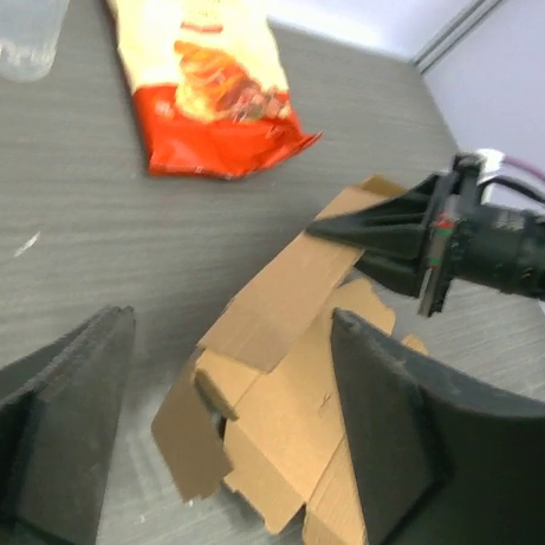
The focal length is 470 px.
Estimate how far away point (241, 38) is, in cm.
50.3
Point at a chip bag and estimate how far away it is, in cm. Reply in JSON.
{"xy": [207, 80], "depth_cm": 47.0}
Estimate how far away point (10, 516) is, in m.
0.076
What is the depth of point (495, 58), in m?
0.747
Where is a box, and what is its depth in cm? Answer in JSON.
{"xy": [291, 397], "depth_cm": 37.2}
